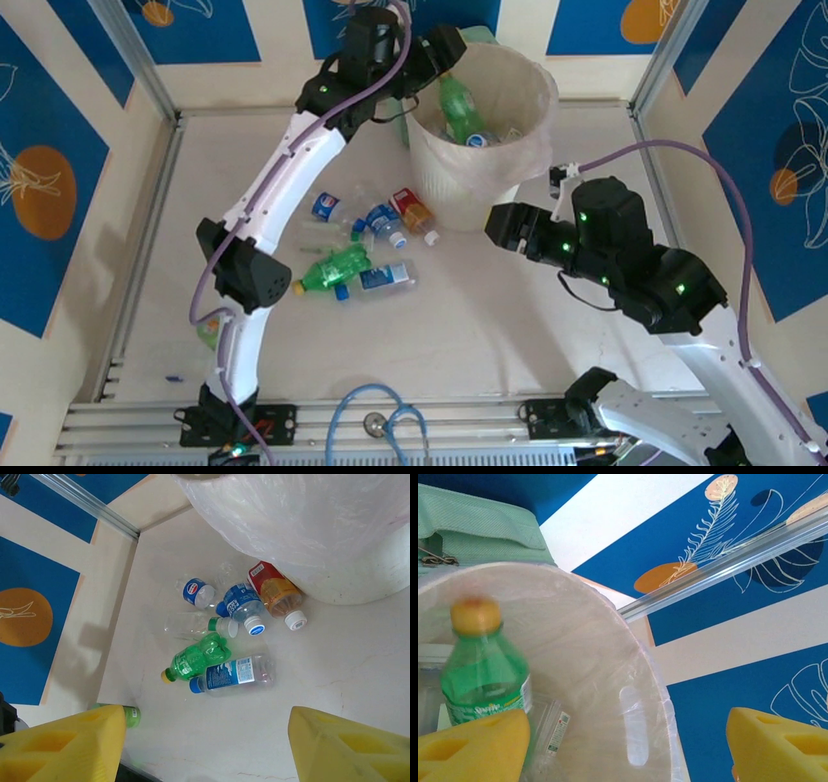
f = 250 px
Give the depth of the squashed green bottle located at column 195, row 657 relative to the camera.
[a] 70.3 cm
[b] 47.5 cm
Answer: b
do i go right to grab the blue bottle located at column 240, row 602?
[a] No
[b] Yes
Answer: b
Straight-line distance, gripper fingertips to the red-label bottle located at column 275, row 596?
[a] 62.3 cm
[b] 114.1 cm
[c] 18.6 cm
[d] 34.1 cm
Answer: d
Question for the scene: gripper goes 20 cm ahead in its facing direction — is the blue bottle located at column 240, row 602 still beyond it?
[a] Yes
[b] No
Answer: a
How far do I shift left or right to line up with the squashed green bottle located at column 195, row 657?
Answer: Left: 2.0 cm.
